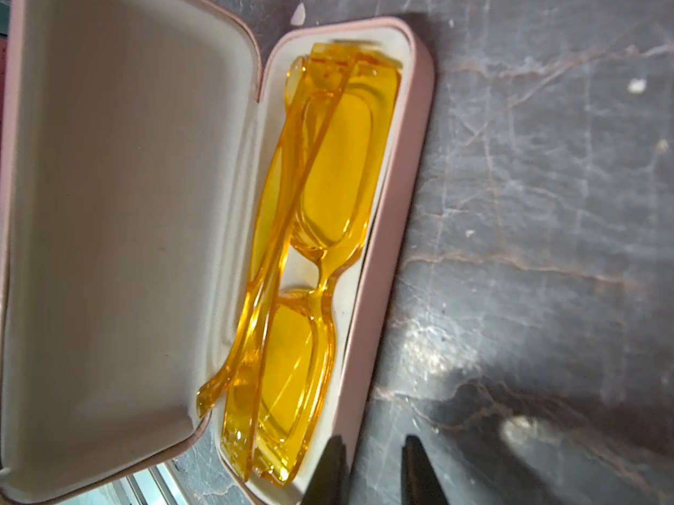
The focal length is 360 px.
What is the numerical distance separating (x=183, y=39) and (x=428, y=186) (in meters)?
0.093

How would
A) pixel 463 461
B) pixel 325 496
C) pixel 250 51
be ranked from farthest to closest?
1. pixel 250 51
2. pixel 463 461
3. pixel 325 496

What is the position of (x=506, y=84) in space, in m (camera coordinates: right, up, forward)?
(0.047, 0.043, 0.095)

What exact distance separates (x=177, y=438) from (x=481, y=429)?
0.119 metres

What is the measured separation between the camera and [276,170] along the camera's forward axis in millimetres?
142

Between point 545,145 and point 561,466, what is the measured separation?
0.075m

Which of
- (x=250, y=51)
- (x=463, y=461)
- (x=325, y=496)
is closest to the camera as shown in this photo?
(x=325, y=496)

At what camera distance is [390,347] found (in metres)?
0.121

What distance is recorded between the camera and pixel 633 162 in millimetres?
76

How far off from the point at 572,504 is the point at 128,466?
14.3 centimetres

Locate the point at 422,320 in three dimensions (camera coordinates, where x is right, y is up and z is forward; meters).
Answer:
(0.027, -0.020, 0.113)

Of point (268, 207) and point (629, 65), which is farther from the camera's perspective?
point (268, 207)

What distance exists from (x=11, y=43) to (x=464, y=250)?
5.11 inches

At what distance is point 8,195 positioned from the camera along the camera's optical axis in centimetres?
10.6

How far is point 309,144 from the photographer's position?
133 mm

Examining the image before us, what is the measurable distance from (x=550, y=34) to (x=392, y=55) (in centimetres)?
4.5

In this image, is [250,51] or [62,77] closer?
[62,77]

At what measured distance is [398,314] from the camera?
119 millimetres

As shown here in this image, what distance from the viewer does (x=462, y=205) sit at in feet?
0.340

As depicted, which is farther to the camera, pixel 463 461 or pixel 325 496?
pixel 463 461

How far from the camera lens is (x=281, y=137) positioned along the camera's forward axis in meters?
0.142

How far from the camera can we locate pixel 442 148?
4.26 inches

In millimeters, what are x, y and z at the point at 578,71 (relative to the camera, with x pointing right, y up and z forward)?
(59, 41, 84)
